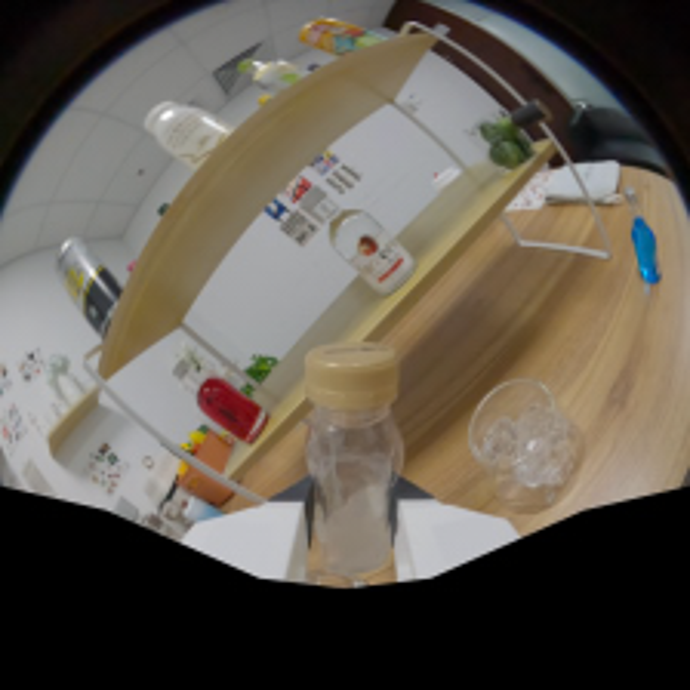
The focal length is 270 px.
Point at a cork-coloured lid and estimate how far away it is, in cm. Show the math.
Position in the image: (340, 374)
Opposite edges: (306, 375), (398, 375)
Size in pixels = 398 - 306 = 92 px
Actual size ≈ 3.0 cm
Distance from the camera = focal length · actual size / size in pixels = 270 · 3.0 / 92 = 8.8 cm
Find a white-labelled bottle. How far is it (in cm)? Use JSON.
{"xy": [358, 238], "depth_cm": 17.6}
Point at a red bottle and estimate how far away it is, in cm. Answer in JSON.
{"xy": [217, 398], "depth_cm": 21.2}
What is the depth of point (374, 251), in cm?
17.9
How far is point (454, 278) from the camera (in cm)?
48.9
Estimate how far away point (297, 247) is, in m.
1.863
